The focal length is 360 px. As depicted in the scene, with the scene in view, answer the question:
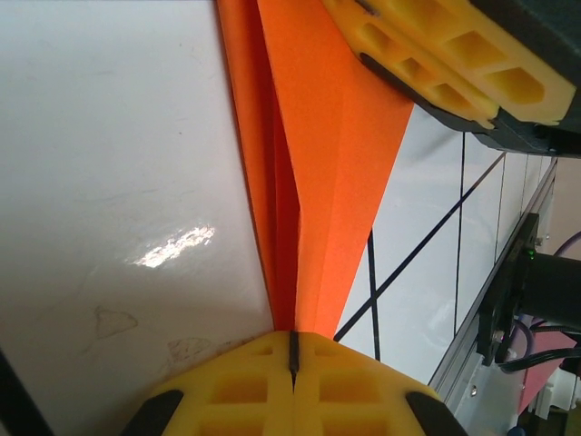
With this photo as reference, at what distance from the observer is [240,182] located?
77 millimetres

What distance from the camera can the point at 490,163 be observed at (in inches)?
9.40

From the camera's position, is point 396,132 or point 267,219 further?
point 396,132

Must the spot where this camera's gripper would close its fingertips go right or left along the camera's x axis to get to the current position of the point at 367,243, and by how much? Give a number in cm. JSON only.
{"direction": "right", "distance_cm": 2.6}

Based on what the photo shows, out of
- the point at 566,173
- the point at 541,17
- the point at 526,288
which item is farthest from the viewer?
the point at 566,173

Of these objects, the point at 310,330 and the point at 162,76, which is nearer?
the point at 162,76

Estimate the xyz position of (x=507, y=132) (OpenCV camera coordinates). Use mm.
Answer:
(55, -22, 90)

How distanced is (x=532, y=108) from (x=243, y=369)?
0.256 ft

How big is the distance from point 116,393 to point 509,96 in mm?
94

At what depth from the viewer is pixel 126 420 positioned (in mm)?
66

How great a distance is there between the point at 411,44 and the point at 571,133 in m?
0.048

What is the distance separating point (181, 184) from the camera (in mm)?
66

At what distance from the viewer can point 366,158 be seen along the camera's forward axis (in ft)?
0.359

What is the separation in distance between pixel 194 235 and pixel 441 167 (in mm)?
135

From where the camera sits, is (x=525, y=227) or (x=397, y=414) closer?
(x=397, y=414)

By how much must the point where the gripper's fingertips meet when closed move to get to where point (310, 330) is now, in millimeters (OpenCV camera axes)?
(5, -3, 7)

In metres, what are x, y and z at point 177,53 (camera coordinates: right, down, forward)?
(-0.019, -0.029, 0.061)

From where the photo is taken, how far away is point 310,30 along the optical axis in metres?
0.081

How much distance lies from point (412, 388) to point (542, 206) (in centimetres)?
55.4

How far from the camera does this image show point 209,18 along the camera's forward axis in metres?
0.065

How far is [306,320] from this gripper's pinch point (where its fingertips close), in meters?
0.009

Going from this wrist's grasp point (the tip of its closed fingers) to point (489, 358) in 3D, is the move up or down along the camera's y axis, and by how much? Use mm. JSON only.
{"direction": "down", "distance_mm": 85}

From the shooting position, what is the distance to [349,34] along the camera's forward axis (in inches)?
3.43

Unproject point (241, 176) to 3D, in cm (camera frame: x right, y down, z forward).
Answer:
(-1.0, -0.9, 7.7)

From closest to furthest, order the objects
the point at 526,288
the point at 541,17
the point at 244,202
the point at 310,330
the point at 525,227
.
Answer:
the point at 541,17 → the point at 244,202 → the point at 310,330 → the point at 526,288 → the point at 525,227

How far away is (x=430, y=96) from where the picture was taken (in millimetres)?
96
